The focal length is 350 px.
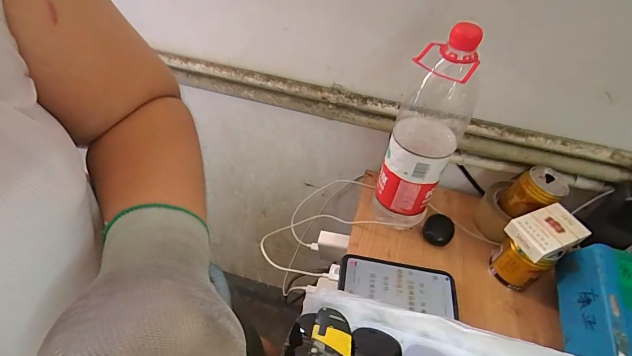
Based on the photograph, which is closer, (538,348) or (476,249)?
(538,348)

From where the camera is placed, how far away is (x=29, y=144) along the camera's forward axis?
0.639ft

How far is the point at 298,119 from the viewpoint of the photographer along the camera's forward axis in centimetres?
62.7

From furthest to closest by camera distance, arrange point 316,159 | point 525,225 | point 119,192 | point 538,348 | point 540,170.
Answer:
point 316,159, point 540,170, point 525,225, point 538,348, point 119,192

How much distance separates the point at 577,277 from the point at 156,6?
73.2 cm

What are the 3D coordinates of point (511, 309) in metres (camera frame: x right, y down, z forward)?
(0.280, 0.188, 0.504)

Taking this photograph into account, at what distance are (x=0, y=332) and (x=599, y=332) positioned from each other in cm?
54.2

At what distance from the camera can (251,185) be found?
0.838m

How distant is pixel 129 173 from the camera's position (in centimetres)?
26.6

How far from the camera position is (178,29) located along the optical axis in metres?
0.594

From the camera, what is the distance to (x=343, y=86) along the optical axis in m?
0.589

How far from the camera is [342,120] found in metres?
0.594

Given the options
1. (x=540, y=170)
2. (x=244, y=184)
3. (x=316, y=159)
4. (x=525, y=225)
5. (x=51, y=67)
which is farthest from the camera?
(x=244, y=184)

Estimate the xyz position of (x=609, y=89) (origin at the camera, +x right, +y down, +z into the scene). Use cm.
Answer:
(40.4, -12.2, 48.5)

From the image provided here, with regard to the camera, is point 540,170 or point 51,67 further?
point 540,170

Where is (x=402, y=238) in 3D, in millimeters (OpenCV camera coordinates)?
(143, 100, 580)

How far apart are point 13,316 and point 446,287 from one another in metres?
0.481

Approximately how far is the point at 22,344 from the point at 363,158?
563 mm

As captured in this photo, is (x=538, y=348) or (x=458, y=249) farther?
(x=458, y=249)

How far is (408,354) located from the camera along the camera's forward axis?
1.166 feet

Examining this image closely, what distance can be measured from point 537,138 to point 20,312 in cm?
63.0

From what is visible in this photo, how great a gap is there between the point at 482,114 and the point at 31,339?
2.136ft

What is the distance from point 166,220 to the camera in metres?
0.222
